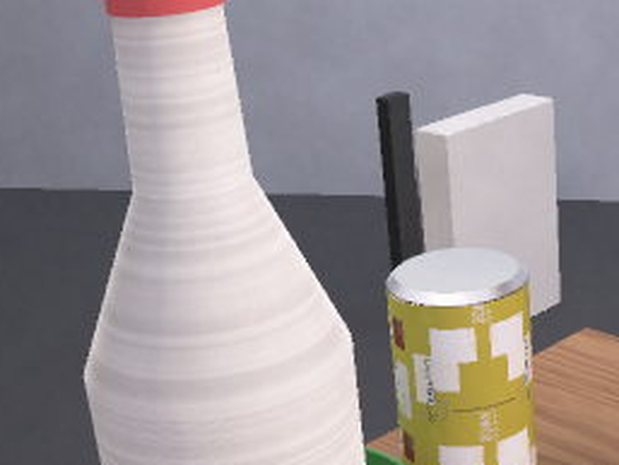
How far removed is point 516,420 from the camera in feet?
1.901

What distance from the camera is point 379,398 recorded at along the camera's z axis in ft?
9.158

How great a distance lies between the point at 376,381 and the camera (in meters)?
2.873

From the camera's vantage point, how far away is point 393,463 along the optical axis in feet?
1.929

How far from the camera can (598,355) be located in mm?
763

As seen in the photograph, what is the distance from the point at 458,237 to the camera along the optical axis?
113.52 inches
